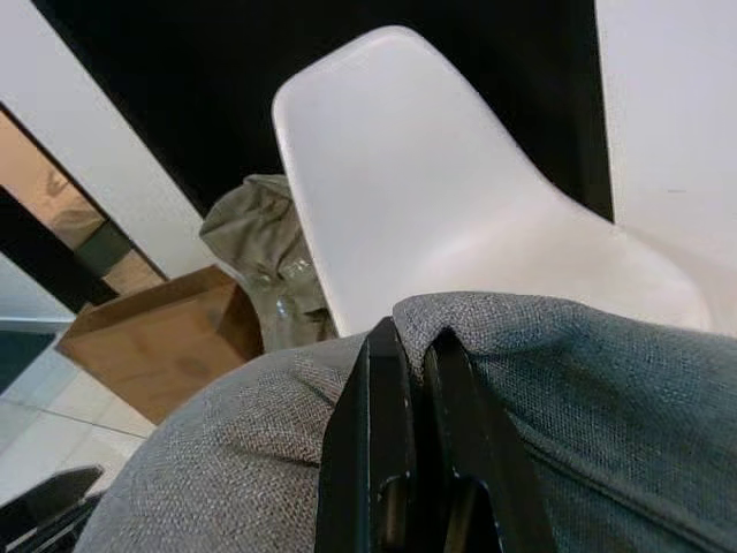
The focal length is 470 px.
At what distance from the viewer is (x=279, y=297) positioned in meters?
0.888

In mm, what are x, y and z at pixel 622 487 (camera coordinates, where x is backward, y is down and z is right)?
(-97, 46, 54)

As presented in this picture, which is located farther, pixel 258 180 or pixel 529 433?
pixel 258 180

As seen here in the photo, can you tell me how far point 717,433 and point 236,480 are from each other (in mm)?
102

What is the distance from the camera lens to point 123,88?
2.841ft

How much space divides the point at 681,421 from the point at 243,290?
1.064 meters

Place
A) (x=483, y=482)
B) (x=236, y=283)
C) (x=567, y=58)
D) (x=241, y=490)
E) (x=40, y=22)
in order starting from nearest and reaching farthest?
(x=483, y=482), (x=241, y=490), (x=567, y=58), (x=40, y=22), (x=236, y=283)

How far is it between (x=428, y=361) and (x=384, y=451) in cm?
2.3

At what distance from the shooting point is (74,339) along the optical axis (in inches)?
41.02

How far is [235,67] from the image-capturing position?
31.52 inches

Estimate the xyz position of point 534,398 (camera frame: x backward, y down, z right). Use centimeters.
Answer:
(-9.8, 2.7, 3.6)

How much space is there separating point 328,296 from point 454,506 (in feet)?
2.068

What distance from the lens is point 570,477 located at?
97 millimetres

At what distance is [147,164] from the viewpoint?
0.958 meters

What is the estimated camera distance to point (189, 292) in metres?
1.083

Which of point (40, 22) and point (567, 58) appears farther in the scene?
point (40, 22)

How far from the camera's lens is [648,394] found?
10.1 cm
